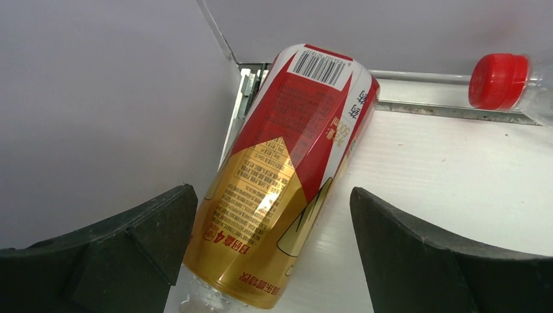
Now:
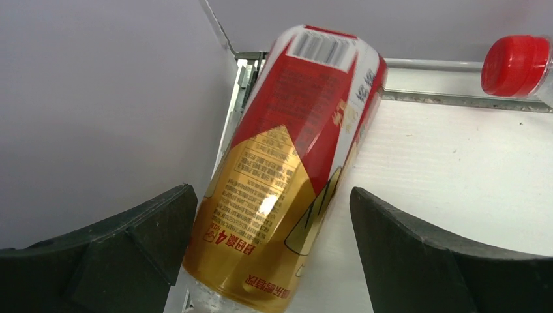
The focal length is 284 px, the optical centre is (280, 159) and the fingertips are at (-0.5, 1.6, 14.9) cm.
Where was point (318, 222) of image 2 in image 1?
[308, 227]
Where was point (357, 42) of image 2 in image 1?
[352, 64]
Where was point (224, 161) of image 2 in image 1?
[224, 167]
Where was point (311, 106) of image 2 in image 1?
[307, 121]
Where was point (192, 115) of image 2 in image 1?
[197, 122]
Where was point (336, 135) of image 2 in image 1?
[328, 149]
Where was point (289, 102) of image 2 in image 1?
[287, 115]
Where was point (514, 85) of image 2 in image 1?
[496, 99]
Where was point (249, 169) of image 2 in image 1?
[247, 176]
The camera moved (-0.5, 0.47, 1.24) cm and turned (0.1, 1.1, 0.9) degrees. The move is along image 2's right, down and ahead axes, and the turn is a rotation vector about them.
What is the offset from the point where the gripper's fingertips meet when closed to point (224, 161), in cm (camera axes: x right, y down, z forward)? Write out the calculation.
In image 1: (224, 167)
Lens distortion: small
Without the rotation = (224, 167) rotated by (-0.1, -1.1, -0.9) degrees = (218, 168)
Parallax in y = 168 - 161 = 7 px, too small to triangulate
Estimated depth ≈ 14.4 cm
Right of the camera = (x - centre x) * depth / focal length = (224 - 280) * 14.4 / 284 = -2.8 cm
Down from the camera = (y - centre y) * depth / focal length = (161 - 159) * 14.4 / 284 = 0.1 cm
Offset = (right, down, depth) - fingertips = (-2.8, 0.1, 14.4) - (-0.5, 1.6, 14.9) = (-2.3, -1.5, -0.5) cm
Between the fingers? maybe
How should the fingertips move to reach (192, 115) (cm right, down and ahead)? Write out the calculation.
In image 1: (197, 122)
Lens distortion: small
Without the rotation = (197, 122) rotated by (-0.1, -1.1, -0.9) degrees = (190, 124)
Parallax in y = 124 - 115 = 9 px, too small to triangulate
Estimated depth ≈ 20.7 cm
Right of the camera = (x - centre x) * depth / focal length = (192 - 280) * 20.7 / 284 = -6.4 cm
Down from the camera = (y - centre y) * depth / focal length = (115 - 159) * 20.7 / 284 = -3.2 cm
Offset = (right, down, depth) - fingertips = (-6.4, -3.2, 20.7) - (-0.5, 1.6, 14.9) = (-5.9, -4.8, 5.8) cm
Between the fingers? no
